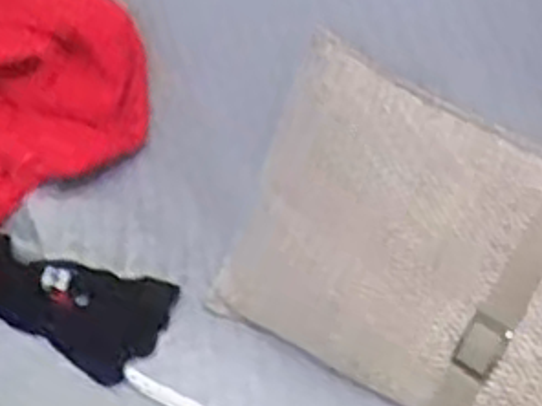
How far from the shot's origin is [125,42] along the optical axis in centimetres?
121.3

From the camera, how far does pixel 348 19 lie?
1134 mm

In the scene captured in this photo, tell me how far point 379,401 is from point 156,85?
453 millimetres

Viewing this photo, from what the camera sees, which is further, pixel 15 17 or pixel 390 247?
pixel 15 17

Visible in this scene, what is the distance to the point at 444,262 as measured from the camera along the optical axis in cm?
95.8

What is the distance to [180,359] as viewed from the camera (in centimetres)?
107.5

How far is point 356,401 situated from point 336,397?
0.02 m

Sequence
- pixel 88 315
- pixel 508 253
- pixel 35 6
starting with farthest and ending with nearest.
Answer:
pixel 35 6 > pixel 88 315 > pixel 508 253

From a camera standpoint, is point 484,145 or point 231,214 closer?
point 484,145

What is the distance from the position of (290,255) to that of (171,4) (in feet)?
1.20

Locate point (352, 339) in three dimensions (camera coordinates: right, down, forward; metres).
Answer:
(0.079, 0.131, 1.018)

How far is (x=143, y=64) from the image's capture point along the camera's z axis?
1220 millimetres

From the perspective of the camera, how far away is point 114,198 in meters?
1.21

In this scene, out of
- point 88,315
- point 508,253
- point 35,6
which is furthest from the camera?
point 35,6

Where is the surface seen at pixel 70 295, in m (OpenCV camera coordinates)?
(-0.204, 0.095, 1.112)

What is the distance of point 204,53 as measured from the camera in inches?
47.67

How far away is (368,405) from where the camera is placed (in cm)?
101.0

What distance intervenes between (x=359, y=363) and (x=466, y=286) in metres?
0.14

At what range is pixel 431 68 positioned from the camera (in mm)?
1125

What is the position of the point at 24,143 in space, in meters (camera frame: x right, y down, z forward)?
(-0.270, -0.066, 1.208)

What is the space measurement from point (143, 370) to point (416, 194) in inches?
12.68

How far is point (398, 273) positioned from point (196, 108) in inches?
13.86
